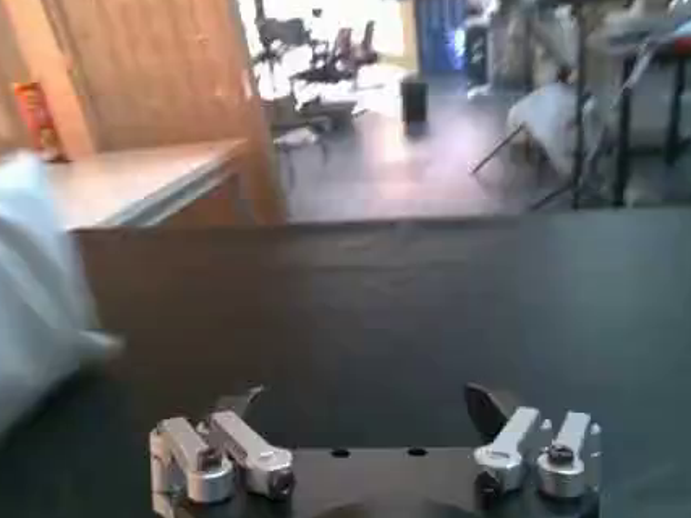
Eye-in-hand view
What depth would a depth sensor at the camera report for the spot at (x=156, y=67)?
(A) 168.4 inches
(B) 33.0 inches
(C) 97.8 inches
(D) 56.8 inches
Answer:
D
Does the spot at (x=201, y=101) or the spot at (x=664, y=426) sit farther from the camera?
(A) the spot at (x=664, y=426)
(B) the spot at (x=201, y=101)
Answer:
B
Checking: how far is the spot at (x=364, y=316) from the spot at (x=449, y=423)?
(A) 10.1 inches
(B) 4.0 inches
(C) 6.3 inches
Answer:
C
what is the distance from camera to the spot at (x=342, y=356) minus the distance to the spot at (x=449, y=423)
(A) 3.4 inches
(B) 1.9 inches
Answer:
A
Straight-line distance, the spot at (x=664, y=426) to the spot at (x=201, y=101)?
(A) 34.6 inches
(B) 54.7 inches
Answer:
B
